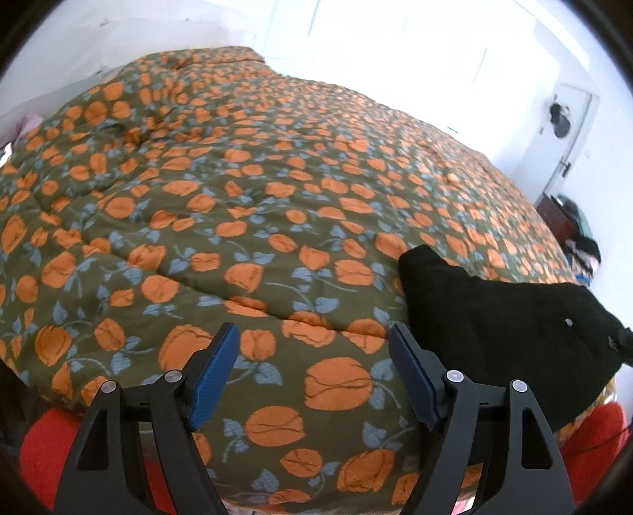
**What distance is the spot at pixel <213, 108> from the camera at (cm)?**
55.2 cm.

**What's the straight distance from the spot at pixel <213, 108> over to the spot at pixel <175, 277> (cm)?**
Straight line: 58.6 cm.

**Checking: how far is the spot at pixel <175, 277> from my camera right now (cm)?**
Roughly 20.5 cm from the viewpoint.

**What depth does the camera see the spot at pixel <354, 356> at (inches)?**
I'd say 7.6 in.

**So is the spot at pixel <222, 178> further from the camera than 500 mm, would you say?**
no

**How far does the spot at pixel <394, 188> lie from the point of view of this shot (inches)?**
Estimated at 18.0 in.

